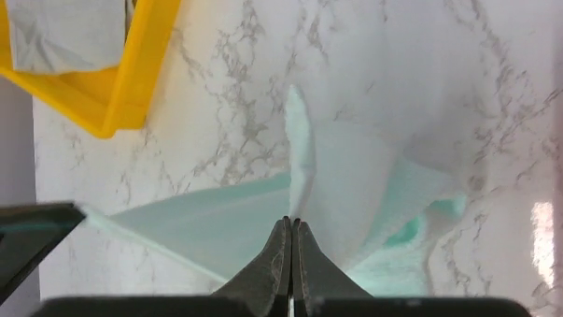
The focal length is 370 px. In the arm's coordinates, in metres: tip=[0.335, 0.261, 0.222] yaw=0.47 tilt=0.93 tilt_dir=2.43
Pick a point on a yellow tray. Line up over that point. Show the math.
Yellow tray: at (117, 107)
Spot straight below the gripper: (387, 198)
Offset right in the picture ≈ -0.309 m
Offset up in the picture ≈ 0.098 m
Picture right, in the arm's axes = (cos(yaw), sin(yaw)) = (cos(0.47), sin(0.47)) = (0.892, 0.453)
Picture up, in the arm's axes = (-sin(yaw), cos(yaw)) = (-0.453, 0.892)
Move = offset right * picture right + offset up * picture up = -0.309 * (0.892, 0.453) + 0.098 * (-0.453, 0.892) = (-0.320, -0.053) m
New position = tip + move = (0.335, 0.261) + (-0.320, -0.053) = (0.015, 0.208) m
Distance to move = sqrt((-0.320)^2 + (-0.053)^2) = 0.324 m
Lined up before the move (within 0.02 m)? 0.324 >= 0.02, so no
